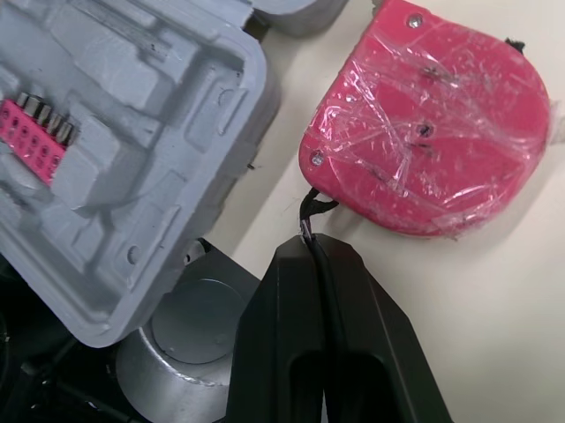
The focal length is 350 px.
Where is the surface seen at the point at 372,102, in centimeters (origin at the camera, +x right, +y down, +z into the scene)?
(2.4, -3.0, 9.2)

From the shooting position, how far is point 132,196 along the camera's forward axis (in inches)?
5.22

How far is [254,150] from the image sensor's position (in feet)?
0.375

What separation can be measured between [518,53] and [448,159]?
0.030 metres

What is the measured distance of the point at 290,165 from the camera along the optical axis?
115 millimetres

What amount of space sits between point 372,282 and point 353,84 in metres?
0.053

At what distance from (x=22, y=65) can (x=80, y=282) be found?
0.107m

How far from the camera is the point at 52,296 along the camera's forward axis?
0.410ft

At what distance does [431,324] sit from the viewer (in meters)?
0.102

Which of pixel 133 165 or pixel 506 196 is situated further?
pixel 133 165

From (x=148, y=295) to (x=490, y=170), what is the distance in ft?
0.344

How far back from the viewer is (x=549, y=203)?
93 mm

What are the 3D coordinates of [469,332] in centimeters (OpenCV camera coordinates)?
(5.3, 3.4, 9.8)

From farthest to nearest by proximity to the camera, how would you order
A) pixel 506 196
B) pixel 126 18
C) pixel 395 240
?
1. pixel 126 18
2. pixel 395 240
3. pixel 506 196

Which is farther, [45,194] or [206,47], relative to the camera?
[45,194]

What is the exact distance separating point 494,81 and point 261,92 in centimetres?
5.9

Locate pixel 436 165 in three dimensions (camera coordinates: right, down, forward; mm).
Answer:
(38, -12, 85)

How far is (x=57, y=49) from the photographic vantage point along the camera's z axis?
15.0 centimetres

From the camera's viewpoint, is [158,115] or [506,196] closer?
[506,196]

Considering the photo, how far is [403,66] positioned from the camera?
90 millimetres

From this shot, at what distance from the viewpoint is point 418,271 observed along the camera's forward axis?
0.103m

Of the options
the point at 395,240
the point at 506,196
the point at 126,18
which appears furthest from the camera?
the point at 126,18

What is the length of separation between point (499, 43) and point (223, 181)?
8.2 cm
